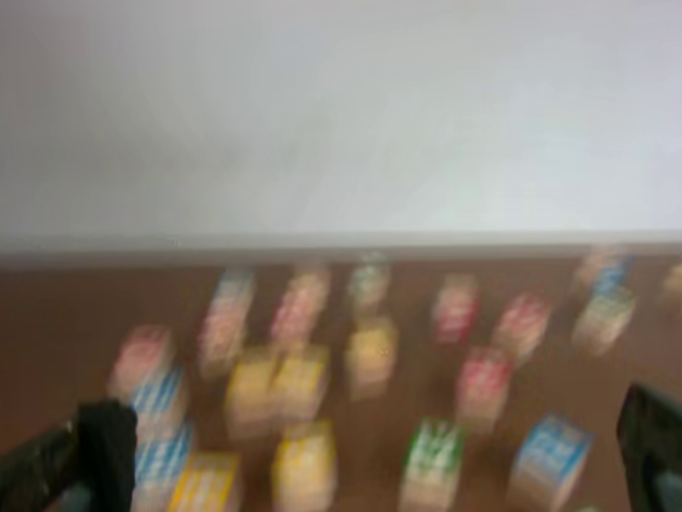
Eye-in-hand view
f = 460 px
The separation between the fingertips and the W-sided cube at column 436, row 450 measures 22 cm.
